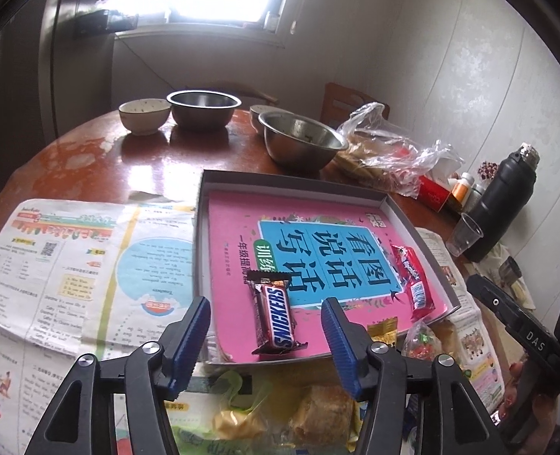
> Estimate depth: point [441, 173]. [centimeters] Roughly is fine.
48 centimeters
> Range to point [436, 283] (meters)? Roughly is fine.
0.27 meters
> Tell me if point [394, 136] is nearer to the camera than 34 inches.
yes
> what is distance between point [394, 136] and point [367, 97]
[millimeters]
893 millimeters
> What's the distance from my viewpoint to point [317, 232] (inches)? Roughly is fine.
11 inches
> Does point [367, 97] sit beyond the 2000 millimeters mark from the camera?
no
